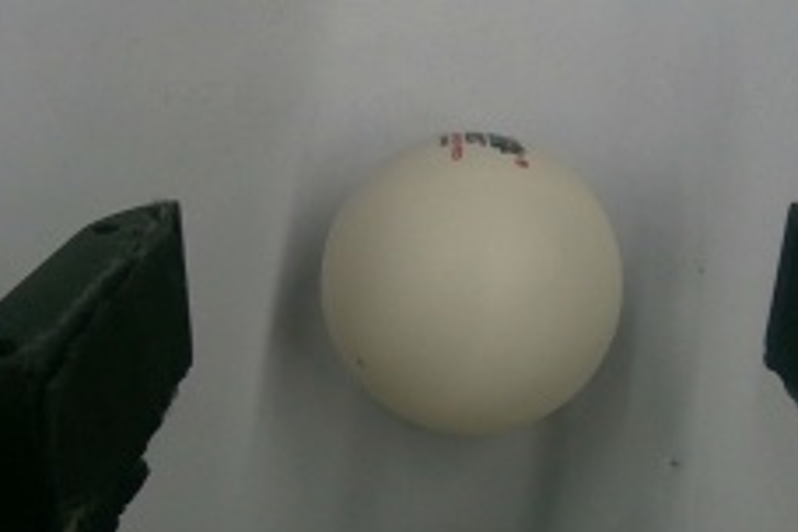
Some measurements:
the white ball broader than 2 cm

yes

